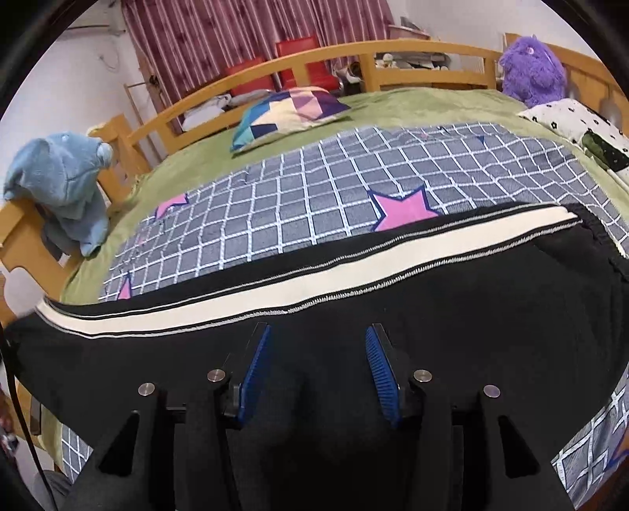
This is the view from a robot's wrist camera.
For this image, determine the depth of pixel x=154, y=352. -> 8.4 in
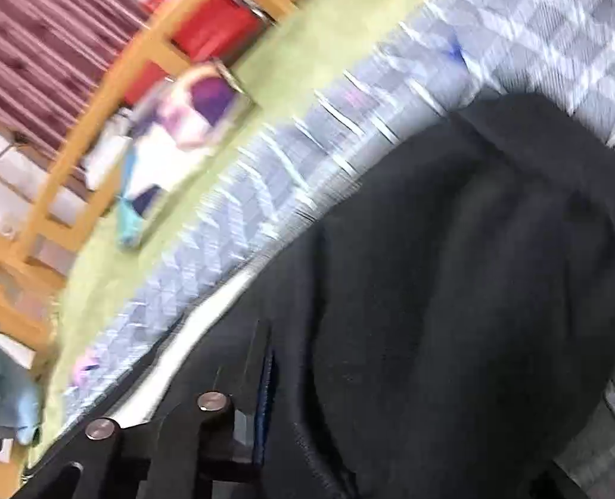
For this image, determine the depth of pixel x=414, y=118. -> 9.7 in
